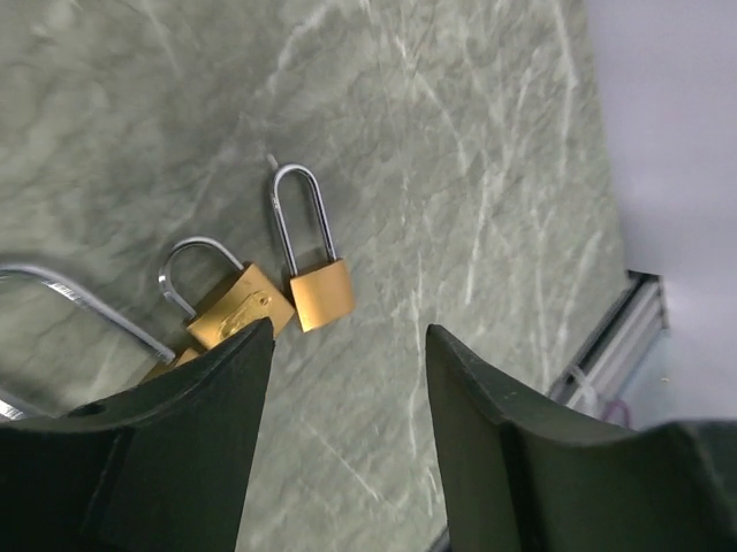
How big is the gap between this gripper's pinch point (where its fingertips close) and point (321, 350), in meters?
0.08

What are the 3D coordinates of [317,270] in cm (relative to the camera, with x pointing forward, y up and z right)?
(20.6, 0.4, -2.3)

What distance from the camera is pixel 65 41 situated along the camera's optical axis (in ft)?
0.47

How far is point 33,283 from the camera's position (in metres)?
0.15

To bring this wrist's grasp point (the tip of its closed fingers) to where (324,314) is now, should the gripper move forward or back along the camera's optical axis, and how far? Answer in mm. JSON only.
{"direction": "forward", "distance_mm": 61}

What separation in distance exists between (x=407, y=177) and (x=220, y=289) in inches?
4.49

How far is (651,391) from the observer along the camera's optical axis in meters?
0.52

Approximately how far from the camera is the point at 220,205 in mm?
183

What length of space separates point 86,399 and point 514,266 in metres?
0.26

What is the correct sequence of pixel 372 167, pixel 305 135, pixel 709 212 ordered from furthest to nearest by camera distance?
pixel 709 212 > pixel 372 167 > pixel 305 135

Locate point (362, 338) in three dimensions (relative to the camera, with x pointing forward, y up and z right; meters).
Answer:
(0.242, -0.032, -0.003)

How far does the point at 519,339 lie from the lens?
1.100 feet

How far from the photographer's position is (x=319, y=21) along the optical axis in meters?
0.19

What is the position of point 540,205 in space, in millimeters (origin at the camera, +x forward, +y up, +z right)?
(319, 52, 123)

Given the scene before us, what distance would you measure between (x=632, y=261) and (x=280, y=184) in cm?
42.1

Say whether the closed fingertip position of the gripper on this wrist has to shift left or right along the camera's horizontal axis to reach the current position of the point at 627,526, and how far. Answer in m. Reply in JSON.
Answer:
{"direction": "right", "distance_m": 0.030}

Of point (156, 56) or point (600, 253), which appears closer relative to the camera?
point (156, 56)

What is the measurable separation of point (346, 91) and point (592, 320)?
31.2 cm

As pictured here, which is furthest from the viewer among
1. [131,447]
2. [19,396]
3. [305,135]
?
[305,135]

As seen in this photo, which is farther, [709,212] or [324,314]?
[709,212]

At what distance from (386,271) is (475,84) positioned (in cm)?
12.1

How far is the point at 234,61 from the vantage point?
6.92 inches

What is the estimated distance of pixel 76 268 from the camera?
15.7 centimetres

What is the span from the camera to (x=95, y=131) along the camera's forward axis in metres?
0.15

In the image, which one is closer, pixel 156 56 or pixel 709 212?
pixel 156 56

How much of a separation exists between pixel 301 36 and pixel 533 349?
0.902 ft

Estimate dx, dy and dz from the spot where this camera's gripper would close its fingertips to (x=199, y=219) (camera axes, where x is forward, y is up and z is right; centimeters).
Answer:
(3.0, 4.2, -6.1)
